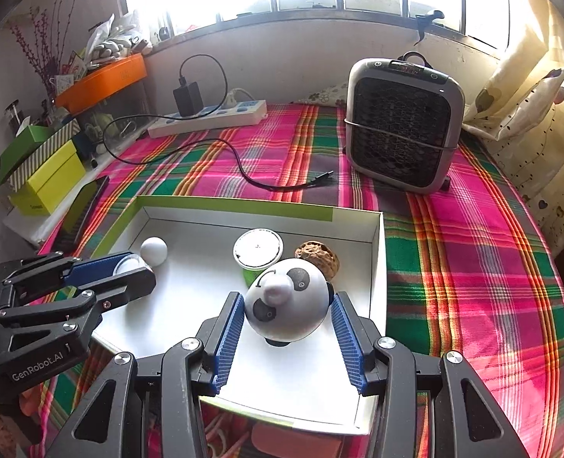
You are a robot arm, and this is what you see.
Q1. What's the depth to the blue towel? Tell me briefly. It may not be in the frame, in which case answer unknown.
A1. unknown

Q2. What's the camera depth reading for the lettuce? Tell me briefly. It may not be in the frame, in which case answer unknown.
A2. unknown

